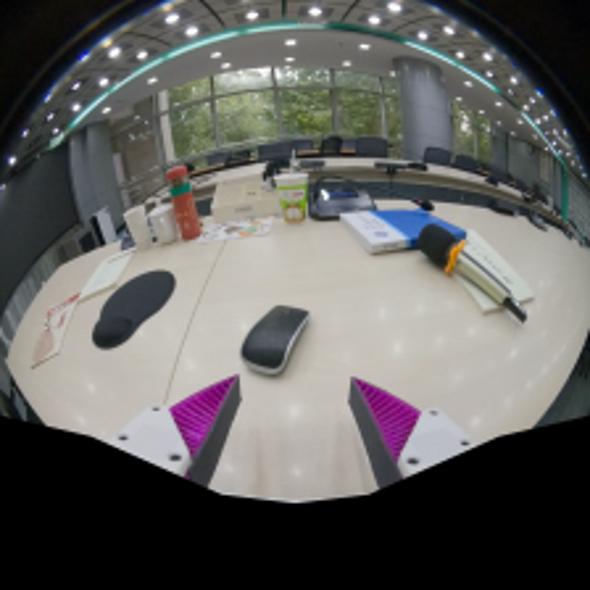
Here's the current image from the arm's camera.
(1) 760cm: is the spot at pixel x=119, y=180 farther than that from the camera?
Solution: no
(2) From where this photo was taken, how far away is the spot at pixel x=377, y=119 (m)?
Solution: 4.059m
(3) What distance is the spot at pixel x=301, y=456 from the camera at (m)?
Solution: 0.175m
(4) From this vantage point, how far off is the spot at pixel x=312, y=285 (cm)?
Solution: 38.4cm
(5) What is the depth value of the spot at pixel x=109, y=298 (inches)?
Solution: 16.3in
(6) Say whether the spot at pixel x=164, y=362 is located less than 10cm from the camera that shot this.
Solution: no
